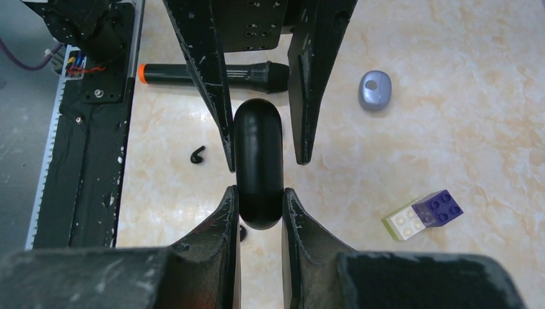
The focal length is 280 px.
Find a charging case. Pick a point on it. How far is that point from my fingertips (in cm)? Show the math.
Where the fingertips would meet: pixel (265, 195), depth: about 14.9 cm
Charging case: pixel (258, 148), depth: about 13.2 cm
Ahead = object depth - fingertip depth = 13.2 - 14.9 = -1.7 cm
Right of the fingertips: about -0.3 cm
Down from the fingertips: about -2.4 cm
Straight-line distance = sqrt(ahead^2 + right^2 + down^2) = sqrt((-1.7)^2 + (-0.3)^2 + (-2.4)^2) = 3.0 cm
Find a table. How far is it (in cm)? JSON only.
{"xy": [488, 77], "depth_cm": 44.1}
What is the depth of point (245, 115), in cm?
13.4
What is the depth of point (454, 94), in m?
0.436
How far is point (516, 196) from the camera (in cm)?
39.1
